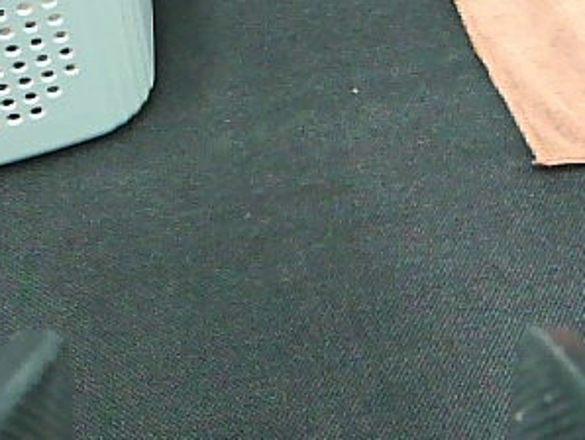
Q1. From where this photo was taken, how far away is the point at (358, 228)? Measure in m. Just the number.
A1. 0.433

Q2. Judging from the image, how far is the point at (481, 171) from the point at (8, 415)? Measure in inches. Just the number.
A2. 14.6

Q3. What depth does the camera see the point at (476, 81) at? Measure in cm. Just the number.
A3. 48.4

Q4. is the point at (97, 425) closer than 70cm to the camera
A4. Yep

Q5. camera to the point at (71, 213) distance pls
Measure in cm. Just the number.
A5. 44.5

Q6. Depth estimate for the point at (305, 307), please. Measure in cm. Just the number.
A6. 41.1

